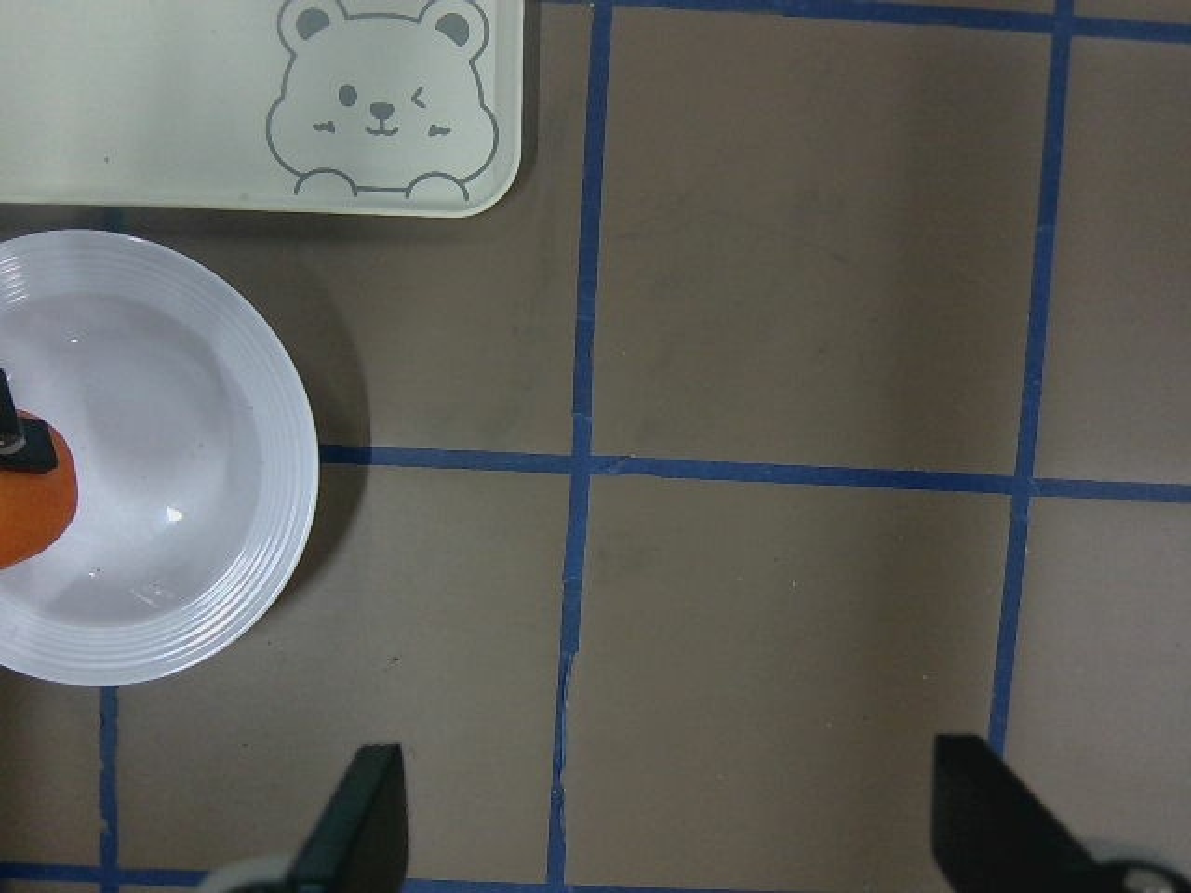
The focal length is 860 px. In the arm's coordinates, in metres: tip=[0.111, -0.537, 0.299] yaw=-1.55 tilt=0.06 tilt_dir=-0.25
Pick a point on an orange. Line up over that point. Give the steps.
Orange: at (40, 503)
Spot straight below the gripper: (615, 537)
Gap right in the picture ≈ -0.234 m
Gap up in the picture ≈ 0.034 m
Picture right, in the arm's axes = (cos(yaw), sin(yaw)) = (cos(-1.55), sin(-1.55)) = (0.021, -1.000)
Picture up, in the arm's axes = (-sin(yaw), cos(yaw)) = (1.000, 0.021)
Move = gap right × picture right + gap up × picture up = -0.234 × (0.021, -1.000) + 0.034 × (1.000, 0.021) = (0.029, 0.235) m
New position = tip + move = (0.111, -0.537) + (0.029, 0.235) = (0.140, -0.302) m
Length of the move = √(0.029² + 0.235²) = 0.237 m
Lined up to begin with (within 0.02 m)? 0.237 ≥ 0.02, so no
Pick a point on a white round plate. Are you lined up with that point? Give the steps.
White round plate: at (172, 391)
Spot straight below the gripper: (615, 537)
Gap right in the picture ≈ -0.227 m
Gap up in the picture ≈ 0.082 m
Picture right, in the arm's axes = (cos(yaw), sin(yaw)) = (cos(-1.55), sin(-1.55)) = (0.021, -1.000)
Picture up, in the arm's axes = (-sin(yaw), cos(yaw)) = (1.000, 0.021)
Move = gap right × picture right + gap up × picture up = -0.227 × (0.021, -1.000) + 0.082 × (1.000, 0.021) = (0.077, 0.229) m
New position = tip + move = (0.111, -0.537) + (0.077, 0.229) = (0.188, -0.308) m
Length of the move = √(0.077² + 0.229²) = 0.242 m
Lined up (within 0.02 m)? 0.242 ≥ 0.02, so no
